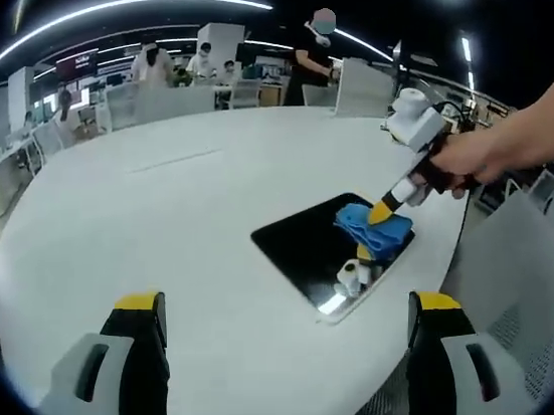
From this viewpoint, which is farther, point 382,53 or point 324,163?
point 382,53

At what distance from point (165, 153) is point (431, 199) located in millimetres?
765

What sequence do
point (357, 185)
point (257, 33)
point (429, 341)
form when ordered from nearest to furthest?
point (429, 341)
point (357, 185)
point (257, 33)

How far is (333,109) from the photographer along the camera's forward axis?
1.45m

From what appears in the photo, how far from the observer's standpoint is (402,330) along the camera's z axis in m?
0.18

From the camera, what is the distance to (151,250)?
26.8 cm

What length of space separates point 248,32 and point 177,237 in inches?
188.25

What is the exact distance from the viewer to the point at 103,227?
0.30 m

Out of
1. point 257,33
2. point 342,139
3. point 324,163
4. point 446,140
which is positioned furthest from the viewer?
point 257,33

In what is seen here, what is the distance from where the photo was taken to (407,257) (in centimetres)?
27.8

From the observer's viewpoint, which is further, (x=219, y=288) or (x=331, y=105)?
(x=331, y=105)

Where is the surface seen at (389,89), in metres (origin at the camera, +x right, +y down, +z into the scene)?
(0.874, -0.930, 1.316)

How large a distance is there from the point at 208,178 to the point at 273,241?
0.801ft

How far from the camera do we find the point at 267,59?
3.67 meters

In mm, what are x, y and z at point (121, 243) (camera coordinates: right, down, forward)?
(-250, 56, 271)

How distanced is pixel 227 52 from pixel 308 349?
4689 millimetres

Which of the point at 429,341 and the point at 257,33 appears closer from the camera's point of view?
the point at 429,341

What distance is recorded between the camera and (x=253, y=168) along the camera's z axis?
1.654 ft

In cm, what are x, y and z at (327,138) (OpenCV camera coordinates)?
(18.9, -26.4, 76.5)

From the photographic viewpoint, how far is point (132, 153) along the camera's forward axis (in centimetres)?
59.8

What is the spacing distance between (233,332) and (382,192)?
0.41 m

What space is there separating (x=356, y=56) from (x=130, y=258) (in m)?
5.13

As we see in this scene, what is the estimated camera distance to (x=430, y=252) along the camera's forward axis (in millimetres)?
285
